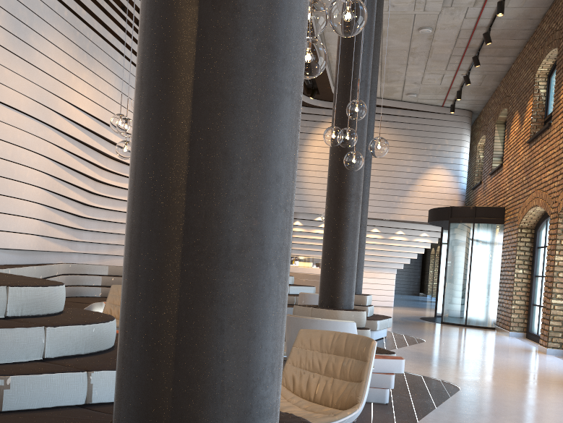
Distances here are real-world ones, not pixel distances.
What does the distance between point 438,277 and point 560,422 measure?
40.5ft

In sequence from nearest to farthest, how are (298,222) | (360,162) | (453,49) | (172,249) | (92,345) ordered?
(172,249) < (92,345) < (360,162) < (453,49) < (298,222)

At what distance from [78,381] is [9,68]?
181 inches

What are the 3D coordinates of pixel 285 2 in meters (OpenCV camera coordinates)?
(0.01, -0.43, 1.37)

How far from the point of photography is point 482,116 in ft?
63.5

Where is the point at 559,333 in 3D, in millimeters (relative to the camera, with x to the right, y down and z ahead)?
(4404, 1934, 10032)

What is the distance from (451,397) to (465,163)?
14.6m

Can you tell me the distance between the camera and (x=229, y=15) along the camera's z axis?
4.28 feet

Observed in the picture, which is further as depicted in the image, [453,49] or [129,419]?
[453,49]

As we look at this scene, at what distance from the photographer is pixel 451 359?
8.53 metres

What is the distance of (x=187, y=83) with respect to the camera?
1.30m

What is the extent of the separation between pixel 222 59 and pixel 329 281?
5395 millimetres

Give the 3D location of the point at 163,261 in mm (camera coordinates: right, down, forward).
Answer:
(-237, 100, 1275)

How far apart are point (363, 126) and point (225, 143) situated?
557 cm

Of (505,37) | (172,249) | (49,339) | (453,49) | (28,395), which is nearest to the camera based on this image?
(172,249)

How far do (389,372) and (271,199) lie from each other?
4480 mm

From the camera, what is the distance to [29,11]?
6874 mm

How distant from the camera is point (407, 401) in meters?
5.51

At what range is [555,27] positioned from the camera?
11.6 metres

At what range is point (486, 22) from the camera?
13.1 m

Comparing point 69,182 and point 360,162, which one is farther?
point 69,182

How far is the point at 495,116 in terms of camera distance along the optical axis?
17060 millimetres

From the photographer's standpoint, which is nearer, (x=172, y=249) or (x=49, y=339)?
(x=172, y=249)
